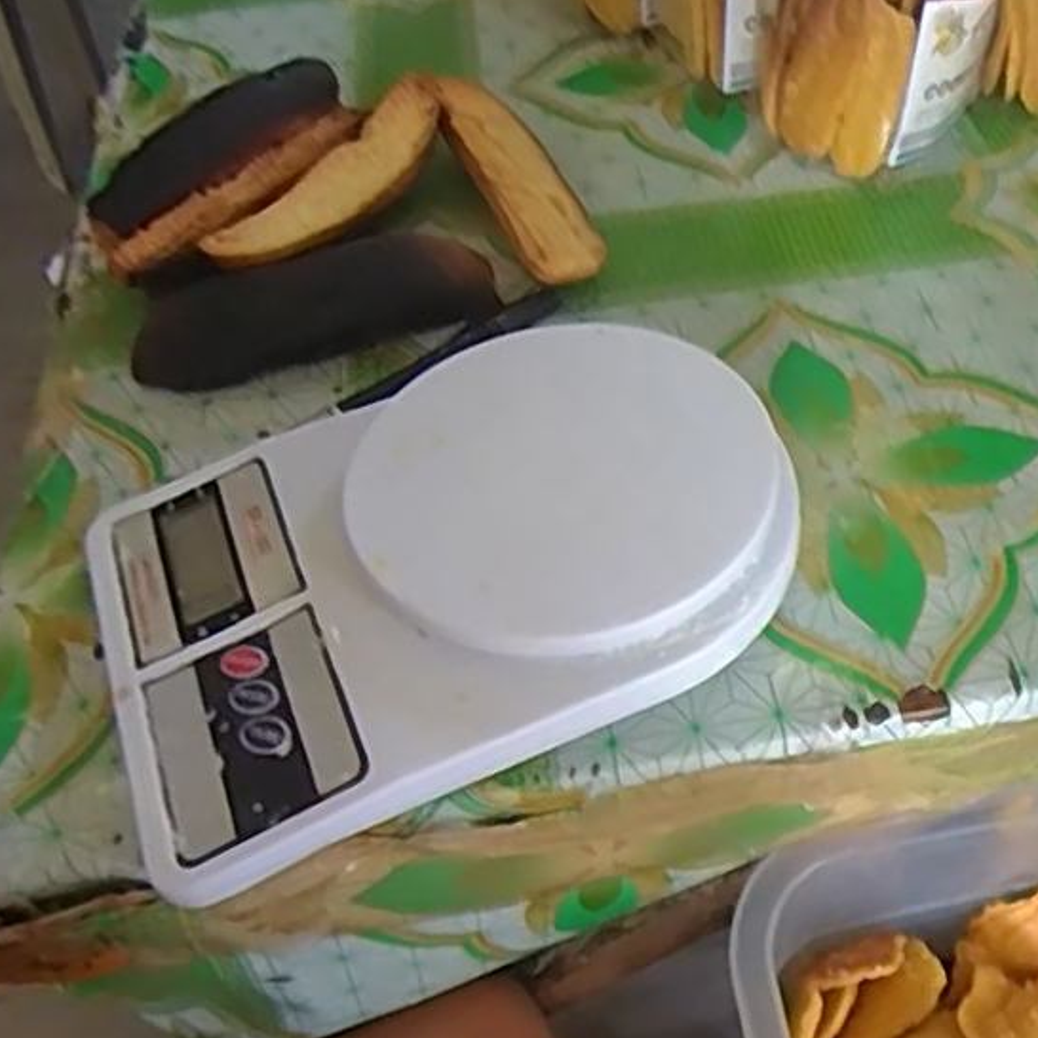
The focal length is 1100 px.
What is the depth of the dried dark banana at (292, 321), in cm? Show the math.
Endpoints: (129, 359), (487, 261)
True span ≈ 15.1 cm
Span in pixels = √((487 − 129)² + (359 − 261)²) = 371 px
Distance = focal length × true span ÷ span in pixels = 1100 × 15.1 ÷ 371 = 44.8 cm
